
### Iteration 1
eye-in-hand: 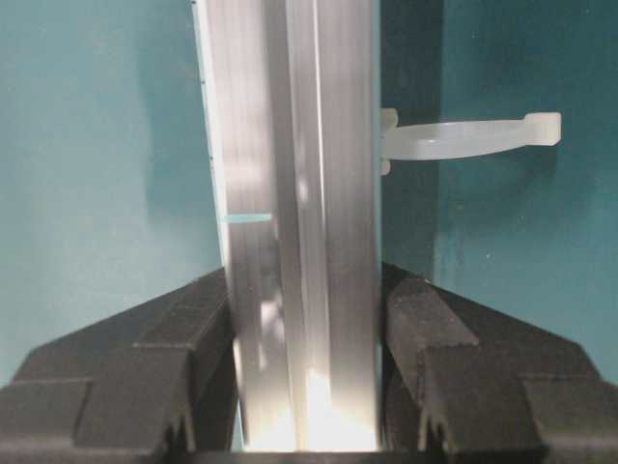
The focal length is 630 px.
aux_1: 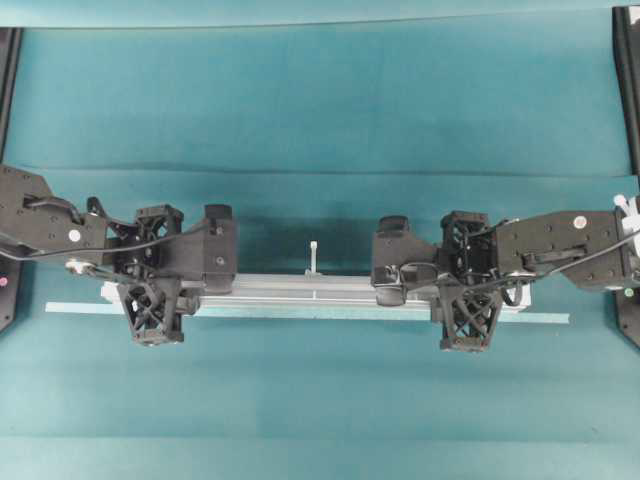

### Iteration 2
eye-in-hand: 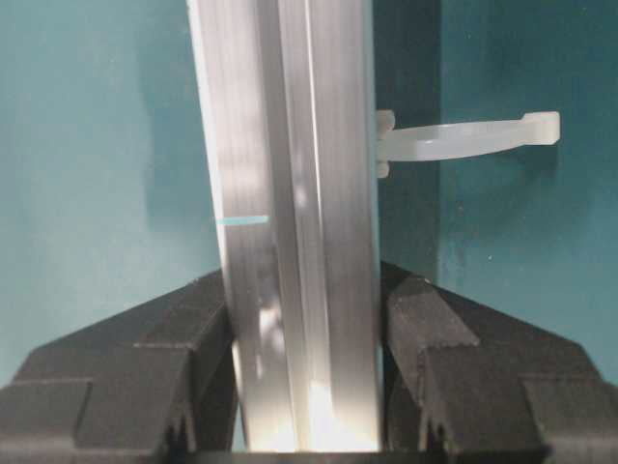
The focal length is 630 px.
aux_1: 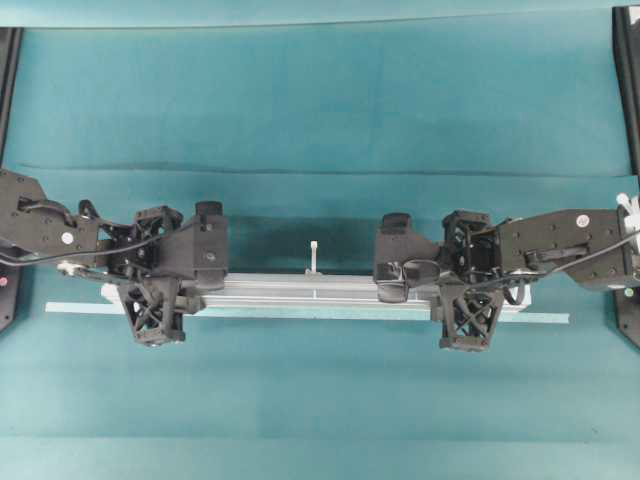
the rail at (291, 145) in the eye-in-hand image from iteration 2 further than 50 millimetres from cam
Yes.

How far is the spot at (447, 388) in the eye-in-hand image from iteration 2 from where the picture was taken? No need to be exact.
Approximately 81 millimetres.

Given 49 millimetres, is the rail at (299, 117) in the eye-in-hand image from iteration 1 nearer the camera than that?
No.

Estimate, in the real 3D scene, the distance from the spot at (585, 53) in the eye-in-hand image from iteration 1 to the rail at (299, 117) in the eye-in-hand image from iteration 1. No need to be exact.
Approximately 95 millimetres.

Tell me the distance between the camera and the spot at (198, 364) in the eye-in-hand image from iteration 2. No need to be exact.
Approximately 96 millimetres.

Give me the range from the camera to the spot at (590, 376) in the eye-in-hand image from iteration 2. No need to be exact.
Approximately 79 millimetres.

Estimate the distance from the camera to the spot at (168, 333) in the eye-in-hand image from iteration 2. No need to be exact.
Approximately 97 millimetres.

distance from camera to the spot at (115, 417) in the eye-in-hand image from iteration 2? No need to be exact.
Approximately 78 millimetres.

